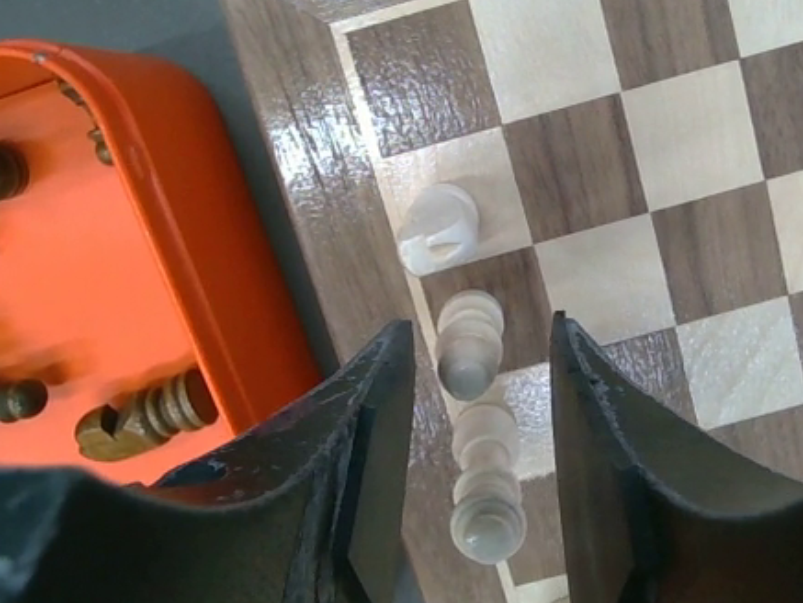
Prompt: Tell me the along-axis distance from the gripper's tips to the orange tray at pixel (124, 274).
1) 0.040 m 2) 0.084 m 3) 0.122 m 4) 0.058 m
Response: 1) 0.040 m

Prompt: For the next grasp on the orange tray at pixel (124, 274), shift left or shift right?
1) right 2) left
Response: 2) left

